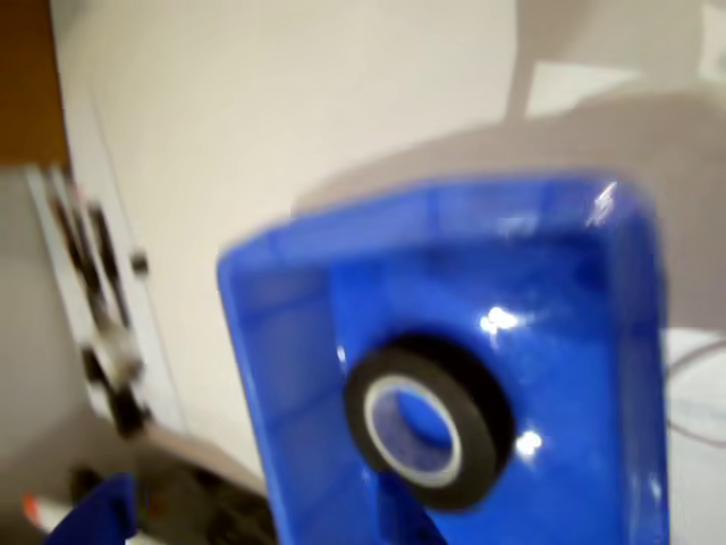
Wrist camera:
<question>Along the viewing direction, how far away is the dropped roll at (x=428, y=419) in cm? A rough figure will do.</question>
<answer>The depth is 17 centimeters.</answer>
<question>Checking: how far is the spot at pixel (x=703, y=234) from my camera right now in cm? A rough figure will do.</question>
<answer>I'd estimate 10 centimeters.</answer>
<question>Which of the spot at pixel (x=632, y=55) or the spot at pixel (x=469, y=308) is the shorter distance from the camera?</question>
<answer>The spot at pixel (x=632, y=55) sits closer.</answer>
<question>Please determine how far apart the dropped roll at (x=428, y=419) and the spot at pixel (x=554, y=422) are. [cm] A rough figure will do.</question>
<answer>About 5 centimeters, straight-line.</answer>
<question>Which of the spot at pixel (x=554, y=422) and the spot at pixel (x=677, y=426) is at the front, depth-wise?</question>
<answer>The spot at pixel (x=677, y=426) is nearer the lens.</answer>
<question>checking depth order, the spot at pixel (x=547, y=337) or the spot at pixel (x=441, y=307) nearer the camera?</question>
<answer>The spot at pixel (x=547, y=337), it seems.</answer>
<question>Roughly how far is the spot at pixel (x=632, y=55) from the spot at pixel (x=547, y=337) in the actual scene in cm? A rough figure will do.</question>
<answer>My estimate is 9 centimeters.</answer>
